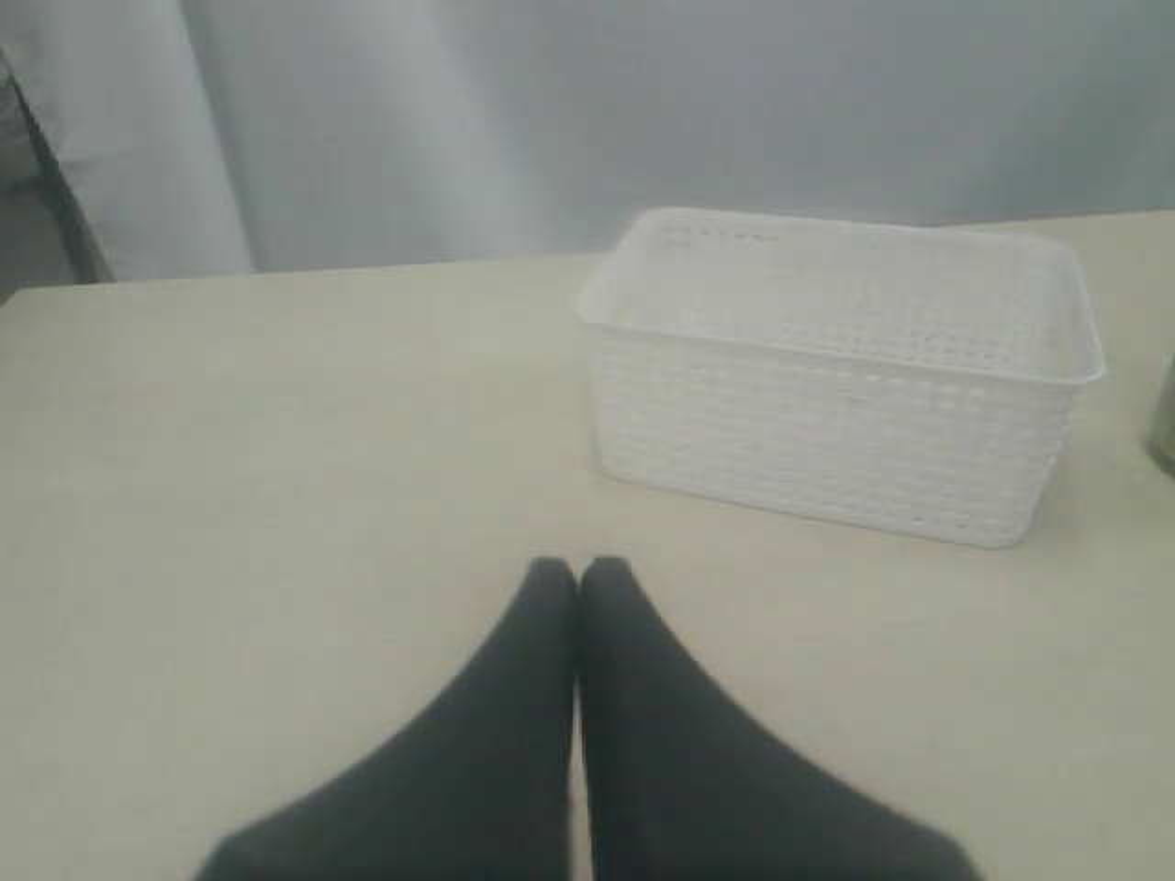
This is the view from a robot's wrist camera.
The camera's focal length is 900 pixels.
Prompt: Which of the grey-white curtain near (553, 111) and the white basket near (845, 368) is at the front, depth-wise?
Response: the white basket

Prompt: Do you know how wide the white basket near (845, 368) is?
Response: 19.0 cm

